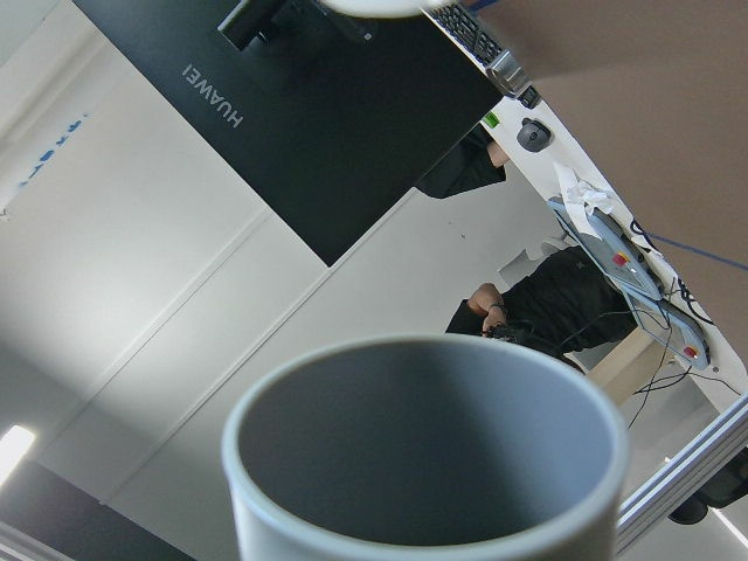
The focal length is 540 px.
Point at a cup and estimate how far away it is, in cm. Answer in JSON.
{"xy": [403, 447], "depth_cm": 15.4}
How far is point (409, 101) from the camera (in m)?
0.695
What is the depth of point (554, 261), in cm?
195.8
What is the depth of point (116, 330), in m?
2.723
